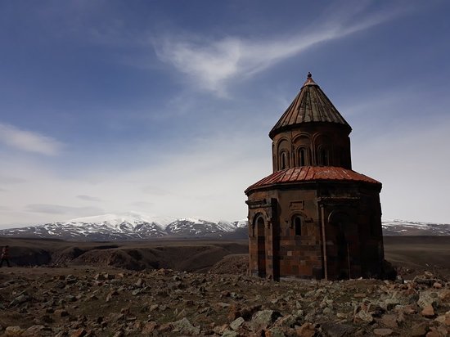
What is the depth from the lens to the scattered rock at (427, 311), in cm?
661.3
